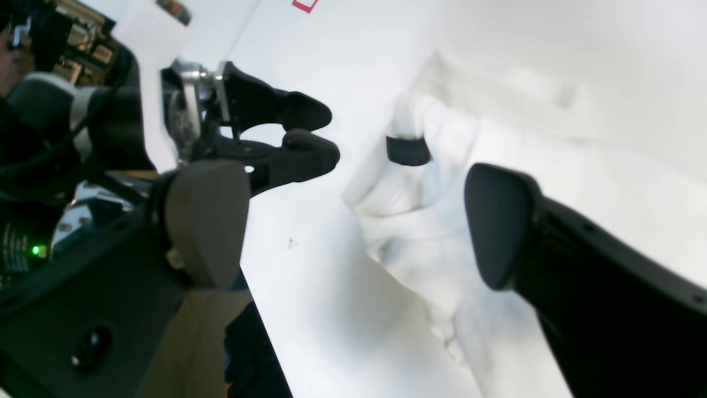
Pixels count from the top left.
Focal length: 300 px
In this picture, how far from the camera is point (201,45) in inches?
25.9 inches

